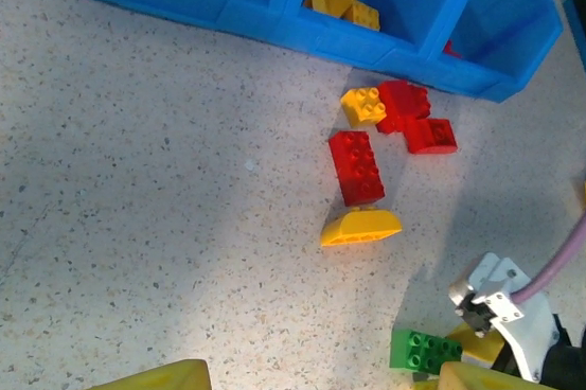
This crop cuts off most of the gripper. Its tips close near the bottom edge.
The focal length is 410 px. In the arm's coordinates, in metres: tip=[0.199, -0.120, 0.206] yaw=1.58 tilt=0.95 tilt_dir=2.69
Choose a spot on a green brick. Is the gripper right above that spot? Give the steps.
Green brick: at (415, 351)
Where the gripper would land: (158, 379)
Gap right in the picture ≈ 0.192 m
Gap up in the picture ≈ 0.023 m
Picture right, in the arm's axes = (cos(yaw), sin(yaw)) = (cos(1.58), sin(1.58)) = (-0.009, 1.000)
Picture up, in the arm's axes = (-sin(yaw), cos(yaw)) = (-1.000, -0.009)
Move = gap right × picture right + gap up × picture up = 0.192 × (-0.009, 1.000) + 0.023 × (-1.000, -0.009) = (-0.025, 0.192) m
Target = tip + move = (0.199, -0.120) + (-0.025, 0.192) = (0.174, 0.072) m
Distance to move = √((-0.025)² + 0.192²) = 0.194 m
Lined up (within 0.02 m)? 0.194 ≥ 0.02, so no
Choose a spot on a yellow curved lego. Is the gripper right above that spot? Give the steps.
Yellow curved lego: at (361, 226)
Where the gripper would land: (158, 379)
Gap right in the picture ≈ 0.132 m
Gap up in the picture ≈ 0.115 m
Picture right, in the arm's axes = (cos(yaw), sin(yaw)) = (cos(1.58), sin(1.58)) = (-0.009, 1.000)
Picture up, in the arm's axes = (-sin(yaw), cos(yaw)) = (-1.000, -0.009)
Move = gap right × picture right + gap up × picture up = 0.132 × (-0.009, 1.000) + 0.115 × (-1.000, -0.009) = (-0.116, 0.131) m
Target = tip + move = (0.199, -0.120) + (-0.116, 0.131) = (0.083, 0.011) m
Distance to move = √((-0.116)² + 0.131²) = 0.175 m
Lined up (within 0.02 m)? 0.175 ≥ 0.02, so no
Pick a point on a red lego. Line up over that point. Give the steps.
Red lego: at (361, 184)
Where the gripper would land: (158, 379)
Gap right in the picture ≈ 0.139 m
Gap up in the picture ≈ 0.157 m
Picture right, in the arm's axes = (cos(yaw), sin(yaw)) = (cos(1.58), sin(1.58)) = (-0.009, 1.000)
Picture up, in the arm's axes = (-sin(yaw), cos(yaw)) = (-1.000, -0.009)
Move = gap right × picture right + gap up × picture up = 0.139 × (-0.009, 1.000) + 0.157 × (-1.000, -0.009) = (-0.158, 0.138) m
Target = tip + move = (0.199, -0.120) + (-0.158, 0.138) = (0.041, 0.018) m
Distance to move = √((-0.158)² + 0.138²) = 0.210 m
Already lined up (within 0.02 m)? 0.210 ≥ 0.02, so no
